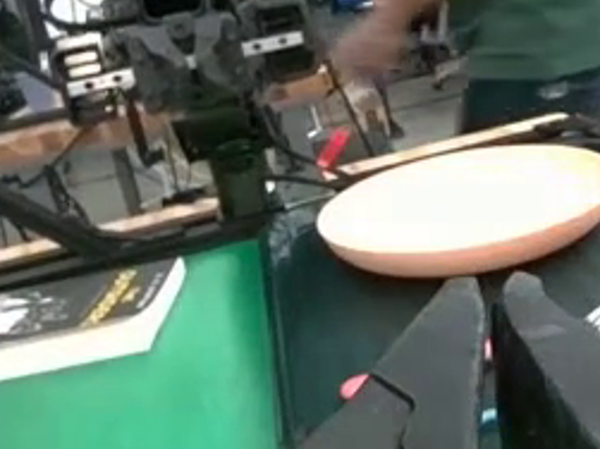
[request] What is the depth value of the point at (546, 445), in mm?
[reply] Approximately 72 mm.
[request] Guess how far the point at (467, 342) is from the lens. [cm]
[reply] Maybe 8.2 cm.
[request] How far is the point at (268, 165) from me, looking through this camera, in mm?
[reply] Looks like 801 mm.
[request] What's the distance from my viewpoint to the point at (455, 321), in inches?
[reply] Depth: 3.5 in.
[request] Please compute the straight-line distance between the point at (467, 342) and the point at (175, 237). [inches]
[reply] approx 28.2 in
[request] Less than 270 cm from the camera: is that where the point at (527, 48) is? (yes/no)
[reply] Yes.
